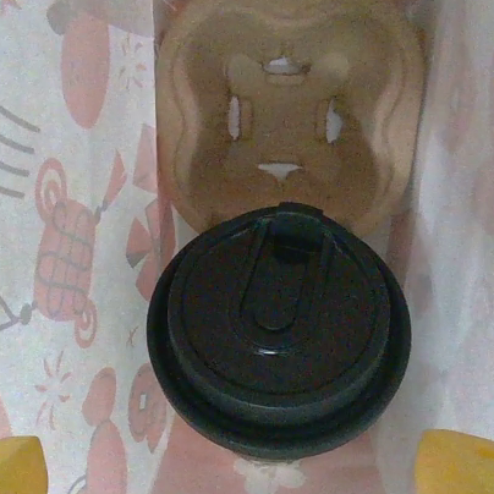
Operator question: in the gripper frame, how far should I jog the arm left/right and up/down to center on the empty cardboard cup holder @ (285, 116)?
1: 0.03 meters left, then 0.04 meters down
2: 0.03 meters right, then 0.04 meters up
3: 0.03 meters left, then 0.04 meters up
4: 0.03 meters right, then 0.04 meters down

2: 0.03 meters right, then 0.04 meters up

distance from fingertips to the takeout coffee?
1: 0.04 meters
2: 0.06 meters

2: 0.06 meters

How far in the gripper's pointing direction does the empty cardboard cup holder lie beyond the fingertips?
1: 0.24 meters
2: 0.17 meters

2: 0.17 meters

